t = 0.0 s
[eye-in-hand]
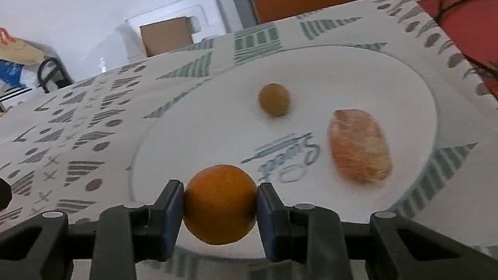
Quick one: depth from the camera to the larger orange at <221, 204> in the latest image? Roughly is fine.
approximately 129 mm

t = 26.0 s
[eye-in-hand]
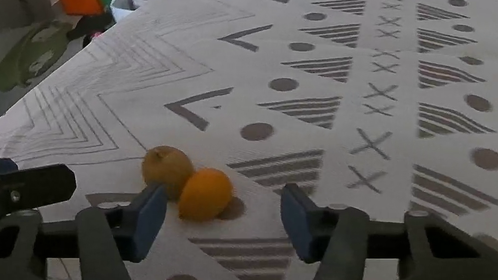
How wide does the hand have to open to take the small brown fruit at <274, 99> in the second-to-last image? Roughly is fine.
approximately 26 mm

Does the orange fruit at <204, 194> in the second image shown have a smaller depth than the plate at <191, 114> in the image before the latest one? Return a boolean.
true

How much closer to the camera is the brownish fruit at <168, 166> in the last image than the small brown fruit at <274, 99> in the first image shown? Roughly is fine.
112 mm

